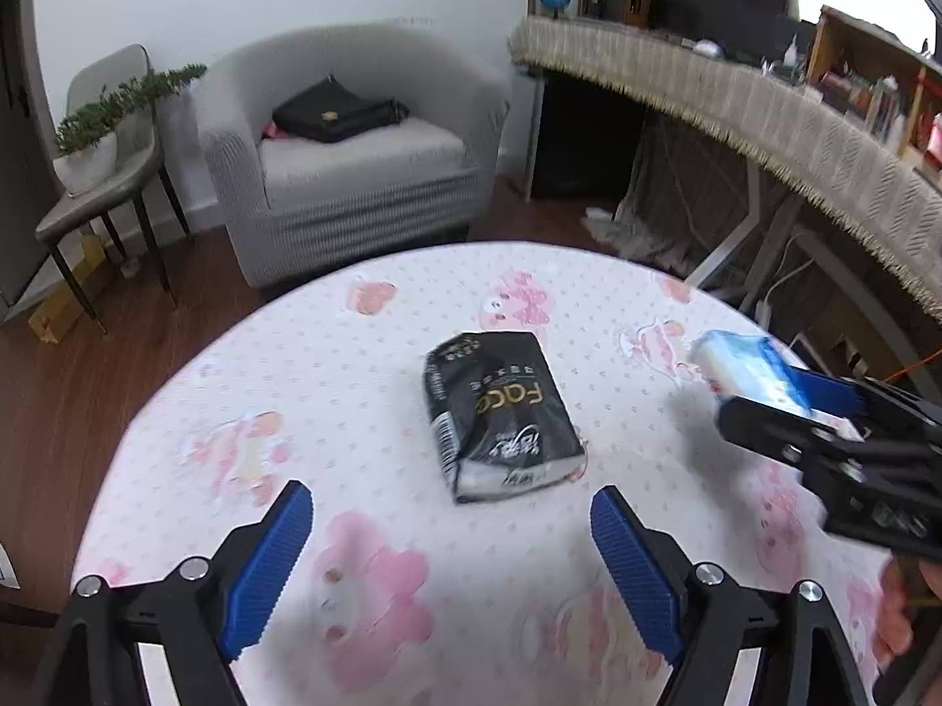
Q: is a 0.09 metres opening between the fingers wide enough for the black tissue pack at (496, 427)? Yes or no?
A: Yes.
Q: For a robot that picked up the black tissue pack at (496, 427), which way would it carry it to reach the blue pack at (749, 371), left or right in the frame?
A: Right.
